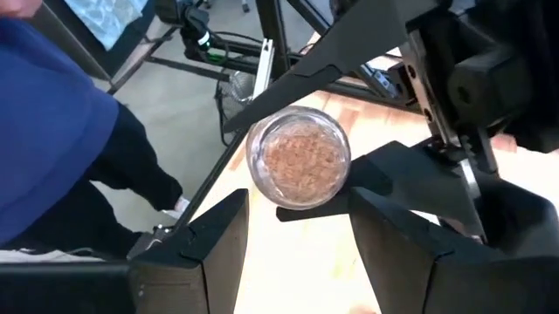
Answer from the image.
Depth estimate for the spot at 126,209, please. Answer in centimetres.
153.1 cm.

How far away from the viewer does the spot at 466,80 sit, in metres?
0.091 m.

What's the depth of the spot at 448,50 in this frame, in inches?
3.9 in.

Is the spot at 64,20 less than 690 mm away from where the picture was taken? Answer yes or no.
No.

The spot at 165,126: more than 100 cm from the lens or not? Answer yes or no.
Yes.

